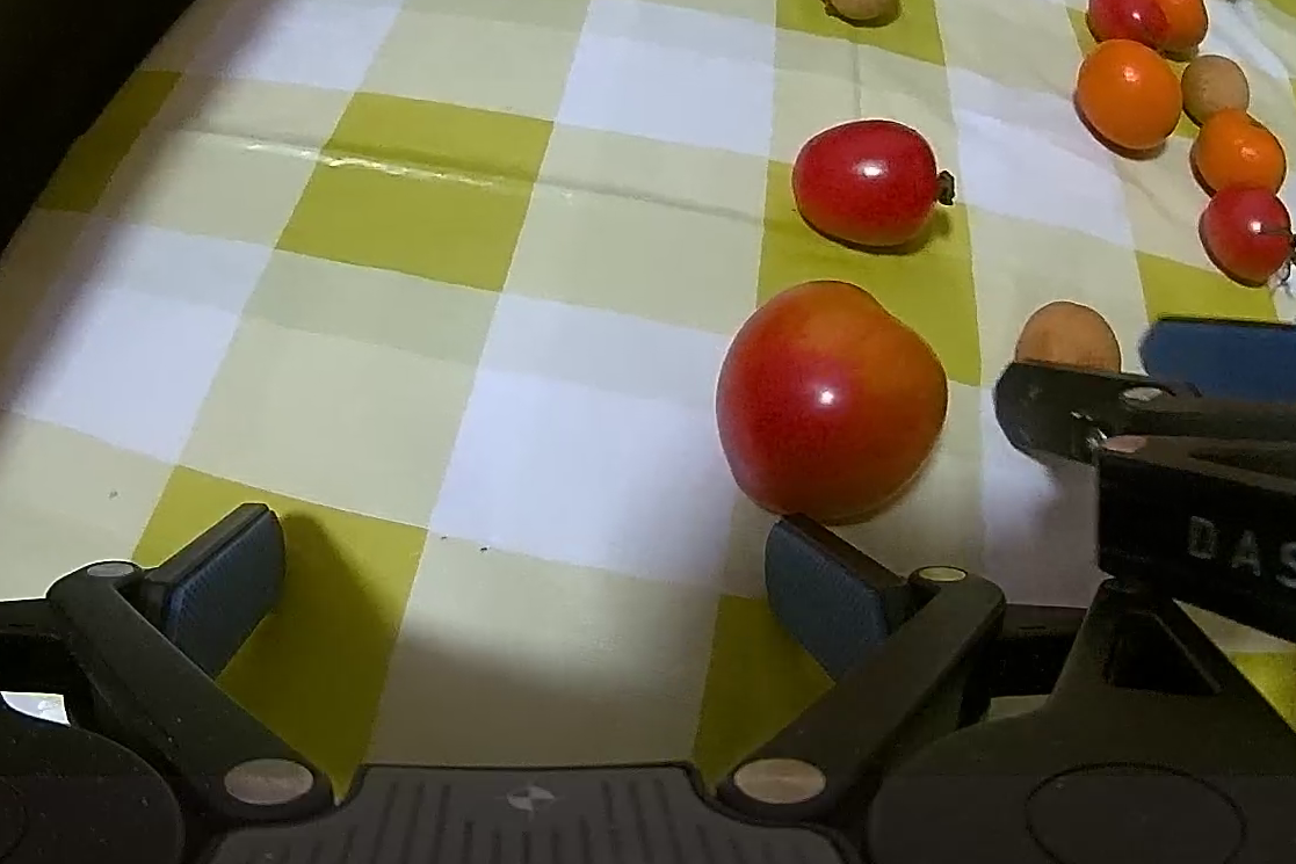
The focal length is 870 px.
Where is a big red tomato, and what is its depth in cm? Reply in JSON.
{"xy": [831, 392], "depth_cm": 14.1}
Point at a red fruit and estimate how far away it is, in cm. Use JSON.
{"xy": [863, 182], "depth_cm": 18.5}
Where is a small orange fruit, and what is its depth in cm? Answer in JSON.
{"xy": [1127, 94], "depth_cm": 20.7}
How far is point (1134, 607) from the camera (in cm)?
7.7
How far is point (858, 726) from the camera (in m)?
0.066
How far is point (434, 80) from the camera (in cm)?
23.2
